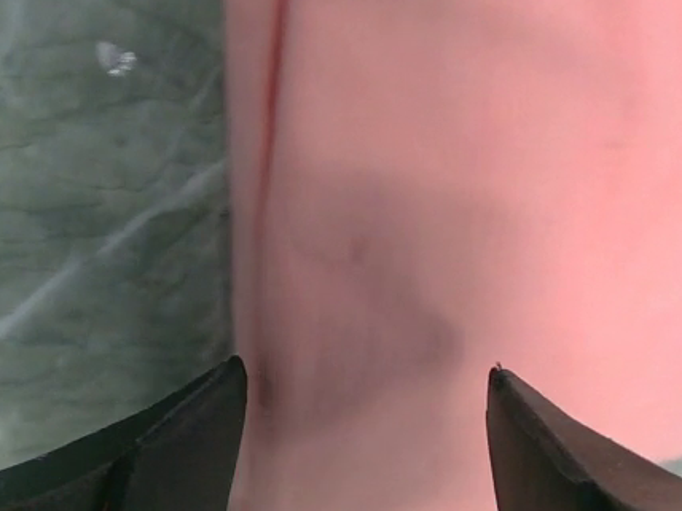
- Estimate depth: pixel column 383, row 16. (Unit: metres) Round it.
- The camera is separated from pixel column 383, row 16 by 0.14 m.
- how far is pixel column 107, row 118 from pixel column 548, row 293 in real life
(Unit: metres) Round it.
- Between pixel column 548, row 293 and pixel column 107, row 118, the distance is 0.12 m.
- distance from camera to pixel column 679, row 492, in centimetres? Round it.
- Seen from the camera, pixel column 679, row 492 lies at a depth of 7 cm.
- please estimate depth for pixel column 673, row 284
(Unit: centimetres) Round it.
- Looking through the camera, pixel column 673, row 284 is about 21 cm away.
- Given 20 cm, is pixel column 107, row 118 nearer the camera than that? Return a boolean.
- true
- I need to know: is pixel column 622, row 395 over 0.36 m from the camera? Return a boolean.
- false
